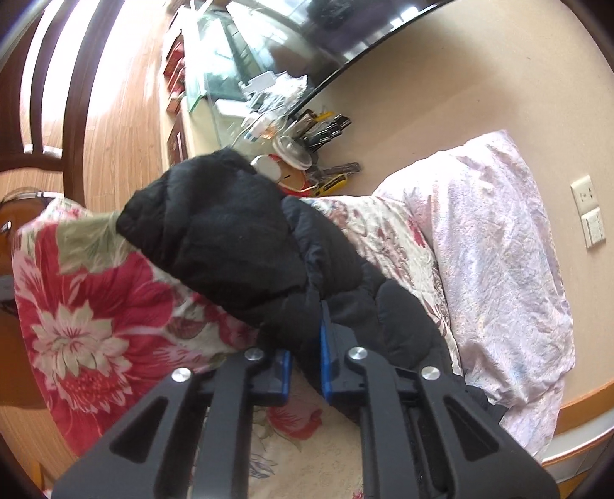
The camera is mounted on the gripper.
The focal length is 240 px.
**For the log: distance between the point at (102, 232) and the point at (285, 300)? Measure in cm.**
10.4

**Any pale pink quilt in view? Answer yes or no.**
Yes

